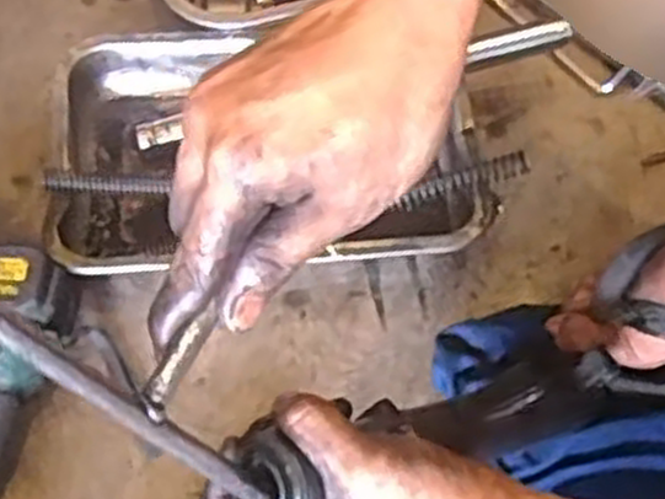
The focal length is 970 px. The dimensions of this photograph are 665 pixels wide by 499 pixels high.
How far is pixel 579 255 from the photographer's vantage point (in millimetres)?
729

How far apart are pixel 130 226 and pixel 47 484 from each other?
0.635 ft

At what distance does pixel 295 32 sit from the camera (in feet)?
1.060

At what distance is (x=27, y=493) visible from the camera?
63.7cm

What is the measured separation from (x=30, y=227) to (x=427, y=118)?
0.477m

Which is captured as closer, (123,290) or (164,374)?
(164,374)

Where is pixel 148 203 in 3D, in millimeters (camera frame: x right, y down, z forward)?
(-139, -35, 728)

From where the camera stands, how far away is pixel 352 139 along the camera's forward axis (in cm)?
30.6

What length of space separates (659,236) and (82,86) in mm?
457

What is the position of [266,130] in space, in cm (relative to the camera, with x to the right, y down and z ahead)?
(-2.1, -3.8, 30.6)

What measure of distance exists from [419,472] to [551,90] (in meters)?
0.497

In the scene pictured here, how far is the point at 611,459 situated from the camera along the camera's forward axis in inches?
24.21

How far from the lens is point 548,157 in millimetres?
781

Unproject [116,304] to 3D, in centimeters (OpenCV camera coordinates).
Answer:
(-15.5, 3.8, 69.7)

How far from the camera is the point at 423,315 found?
0.700 meters

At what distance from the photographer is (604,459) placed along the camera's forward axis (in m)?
0.614

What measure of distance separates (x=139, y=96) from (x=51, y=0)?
0.163 m

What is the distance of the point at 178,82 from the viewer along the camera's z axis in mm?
796

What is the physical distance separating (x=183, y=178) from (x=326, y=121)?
63 mm
